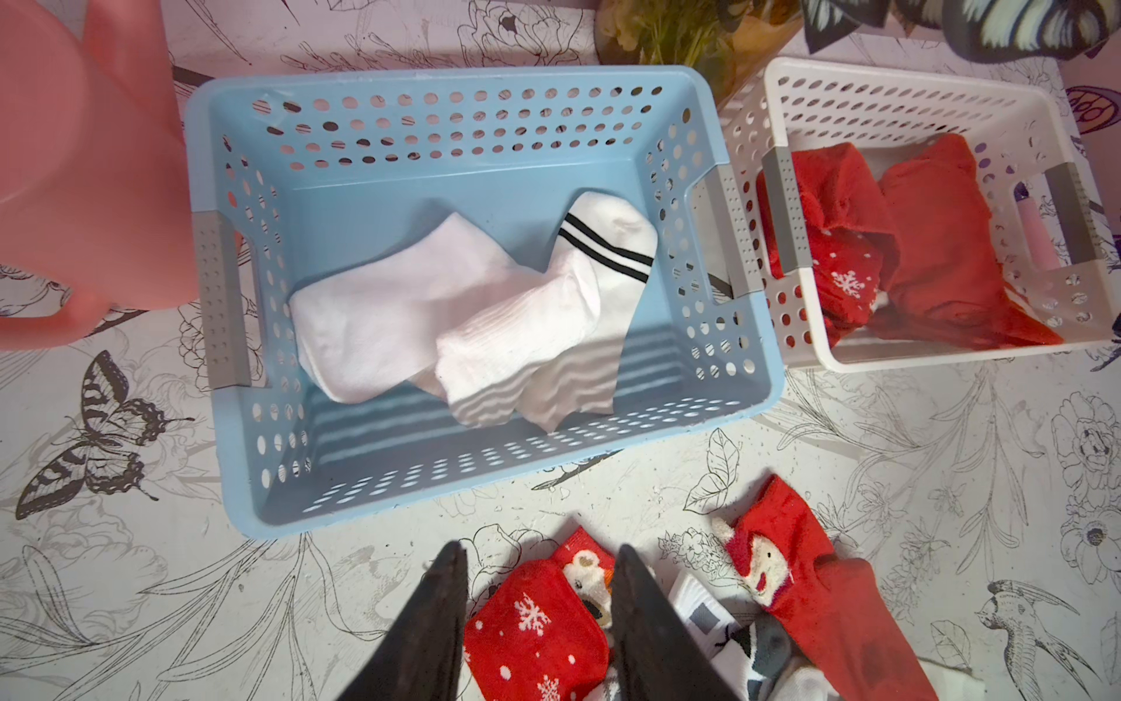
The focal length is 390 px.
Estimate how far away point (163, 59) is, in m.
0.20
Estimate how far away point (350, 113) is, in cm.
22.7
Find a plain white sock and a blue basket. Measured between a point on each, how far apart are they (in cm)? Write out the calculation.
Plain white sock: at (371, 317), depth: about 25.6 cm
Blue basket: at (333, 164), depth: about 26.0 cm
Difference in the image plane: about 9.9 cm
Depth difference = 26.0 - 25.6 = 0.4 cm
Straight-line distance = sqrt(difference in the image plane^2 + depth difference^2) = sqrt(9.9^2 + 0.4^2) = 9.9 cm
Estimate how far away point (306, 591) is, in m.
0.24
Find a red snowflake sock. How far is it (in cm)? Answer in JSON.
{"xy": [535, 641], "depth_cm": 23.9}
